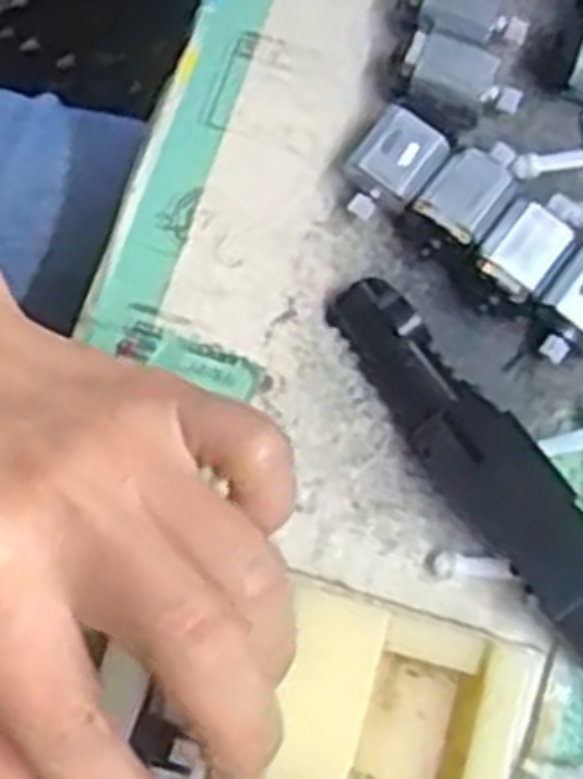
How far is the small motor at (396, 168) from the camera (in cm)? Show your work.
Edge pixels: (426, 122), (354, 214)
True size ~ 3.0 cm
Size in the image = sqrt((426 - 354)**2 + (214 - 122)**2) = 117 px
Focal length ~ 1210 px
Depth = focal length * true size / size in the image = 1210 * 3.0 / 117 = 31.0 cm
